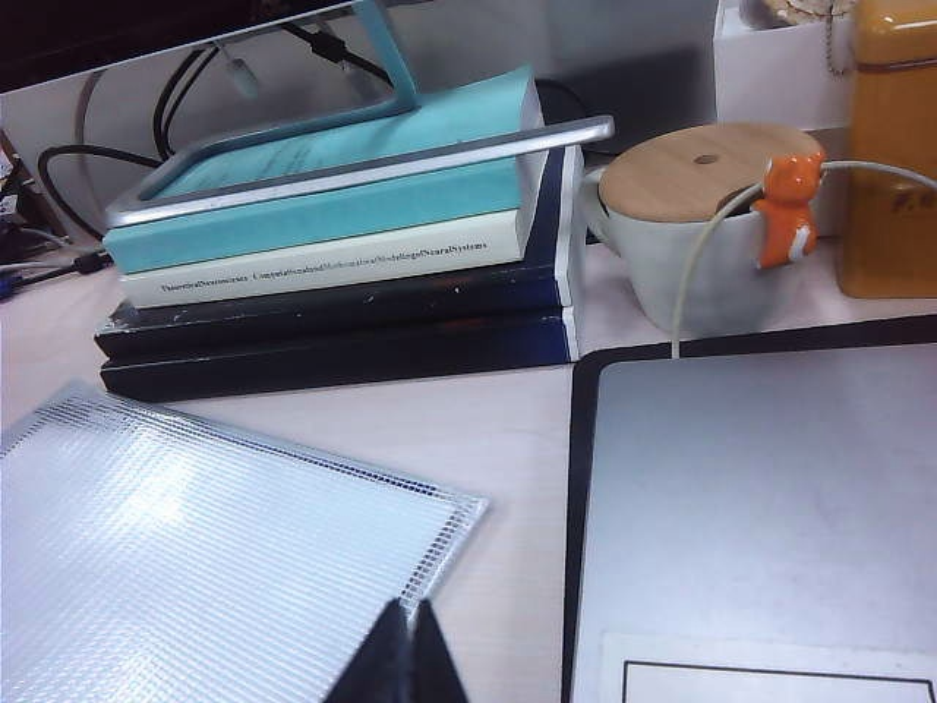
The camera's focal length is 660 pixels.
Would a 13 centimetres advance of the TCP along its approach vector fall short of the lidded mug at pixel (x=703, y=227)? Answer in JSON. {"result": true}
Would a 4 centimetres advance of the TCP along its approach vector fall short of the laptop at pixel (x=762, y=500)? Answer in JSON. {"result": true}
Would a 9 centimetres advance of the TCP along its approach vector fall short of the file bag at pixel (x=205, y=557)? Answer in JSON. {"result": true}
